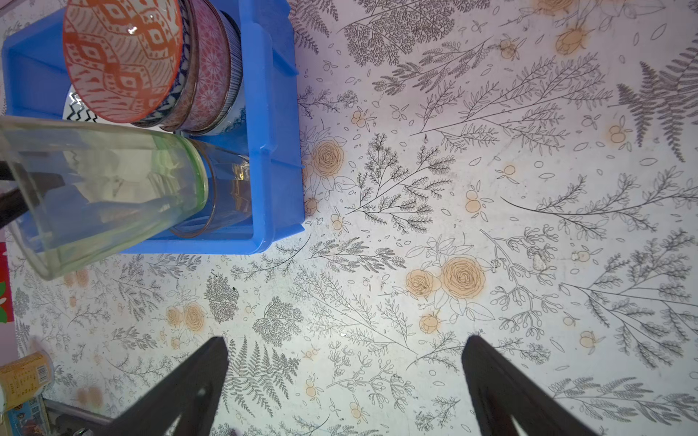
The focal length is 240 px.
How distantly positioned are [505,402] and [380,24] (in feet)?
0.970

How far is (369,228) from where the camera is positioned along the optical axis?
0.266 metres

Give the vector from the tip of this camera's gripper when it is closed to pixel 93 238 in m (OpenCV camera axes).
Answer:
(-0.130, -0.038, 0.033)

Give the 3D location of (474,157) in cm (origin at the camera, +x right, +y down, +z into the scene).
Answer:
(12.2, -4.9, 23.2)

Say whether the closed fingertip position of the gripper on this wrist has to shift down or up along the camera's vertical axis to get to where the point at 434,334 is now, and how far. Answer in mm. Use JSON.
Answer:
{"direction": "down", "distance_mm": 66}

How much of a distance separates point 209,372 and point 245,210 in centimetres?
18.3

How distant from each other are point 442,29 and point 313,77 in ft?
0.454

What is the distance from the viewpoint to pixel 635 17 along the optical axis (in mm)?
192

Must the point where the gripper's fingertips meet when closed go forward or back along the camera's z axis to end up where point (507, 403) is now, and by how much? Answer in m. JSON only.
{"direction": "back", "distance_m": 0.023}

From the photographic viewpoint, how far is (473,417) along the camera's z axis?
0.242 meters

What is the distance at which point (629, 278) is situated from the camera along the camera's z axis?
20.1 centimetres

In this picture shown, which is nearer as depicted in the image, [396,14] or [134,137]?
[134,137]

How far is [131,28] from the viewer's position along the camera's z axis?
22.5 cm

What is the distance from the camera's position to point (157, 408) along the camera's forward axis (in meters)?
0.063

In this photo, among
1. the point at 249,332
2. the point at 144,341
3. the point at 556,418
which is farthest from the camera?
the point at 144,341

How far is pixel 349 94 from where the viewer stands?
0.266 m

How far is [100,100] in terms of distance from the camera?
208 mm

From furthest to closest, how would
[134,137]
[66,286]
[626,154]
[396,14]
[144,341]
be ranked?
[66,286], [144,341], [396,14], [626,154], [134,137]

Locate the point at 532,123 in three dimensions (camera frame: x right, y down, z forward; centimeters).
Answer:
(16.5, -7.4, 21.6)

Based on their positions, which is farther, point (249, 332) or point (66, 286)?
point (66, 286)

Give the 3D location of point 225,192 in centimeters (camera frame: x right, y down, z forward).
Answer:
(-10.5, -1.7, 21.6)

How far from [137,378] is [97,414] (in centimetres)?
13.8

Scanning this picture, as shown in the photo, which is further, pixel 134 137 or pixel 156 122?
pixel 156 122

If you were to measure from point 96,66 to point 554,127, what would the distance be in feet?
1.323

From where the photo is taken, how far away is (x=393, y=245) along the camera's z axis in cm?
25.9

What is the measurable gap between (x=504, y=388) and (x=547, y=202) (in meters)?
0.203

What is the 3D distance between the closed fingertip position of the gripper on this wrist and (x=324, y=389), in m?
0.247
